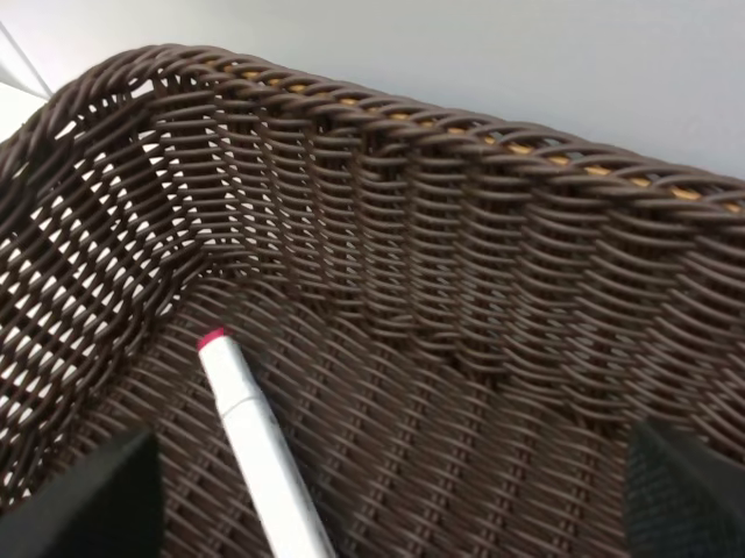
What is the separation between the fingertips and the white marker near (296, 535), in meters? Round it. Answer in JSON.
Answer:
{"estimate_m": 0.21}
